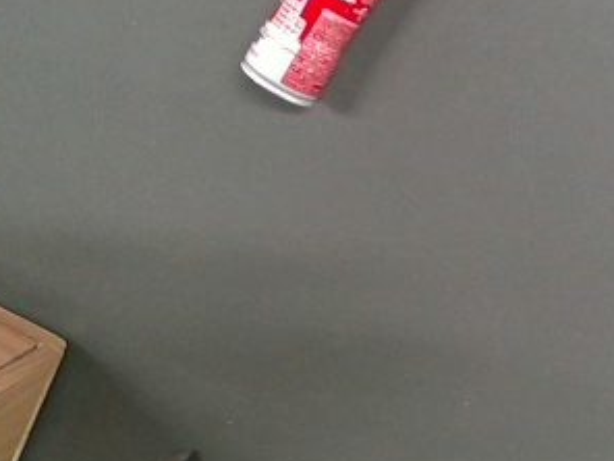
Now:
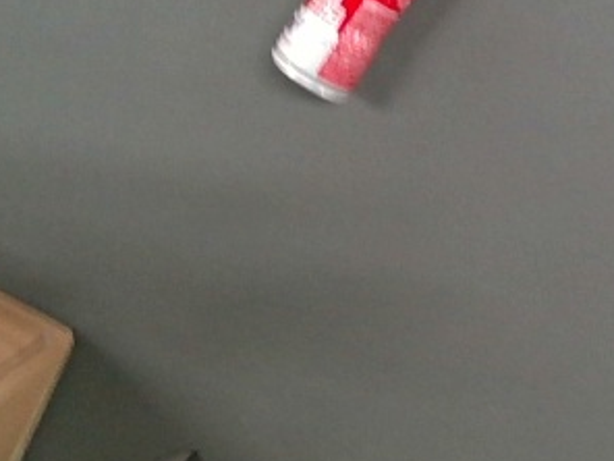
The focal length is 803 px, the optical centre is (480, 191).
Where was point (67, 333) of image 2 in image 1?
[60, 342]
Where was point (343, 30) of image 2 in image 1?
[304, 40]
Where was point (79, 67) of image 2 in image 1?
[66, 87]
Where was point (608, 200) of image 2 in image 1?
[565, 193]
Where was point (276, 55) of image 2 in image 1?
[245, 66]
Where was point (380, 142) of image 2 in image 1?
[347, 146]
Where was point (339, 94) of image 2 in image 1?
[305, 100]
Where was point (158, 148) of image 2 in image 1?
[140, 160]
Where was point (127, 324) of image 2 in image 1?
[115, 331]
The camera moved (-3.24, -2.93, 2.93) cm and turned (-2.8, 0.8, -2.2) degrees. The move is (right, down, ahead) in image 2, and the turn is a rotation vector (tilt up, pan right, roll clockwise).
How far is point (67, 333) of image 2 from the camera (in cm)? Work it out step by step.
Match in image 1: (60, 342)
Lens distortion: small
Without the rotation = (60, 342) rotated by (2.8, -0.8, 2.2) degrees = (44, 286)
Disparity in y = 286 - 333 = -47 px
Pixels from centre = 286 - 191 = 95 px
Depth = (focal length · move down - pixels from centre · move ahead) / disparity = (803 · (-2.93) - 95 · 2.93) / (-47) = (-2352.79 - 278.35) / (-47) = -2631.14 / (-47) = 56.0 cm
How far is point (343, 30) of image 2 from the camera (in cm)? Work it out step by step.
Match in image 1: (304, 40)
Lens distortion: small
Without the rotation = (304, 40) rotated by (2.8, -0.8, 2.2) degrees = (297, -9)
Disparity in x = 297 - 343 = -46 px
Pixels from centre = 297 - 480 = -183 px
Depth = (focal length · move right - pixels from centre · move ahead) / disparity = (803 · (-3.24) - (-183) · 2.93) / (-46) = (-2601.72 - (-536.19)) / (-46) = -2065.53 / (-46) = 44.9 cm
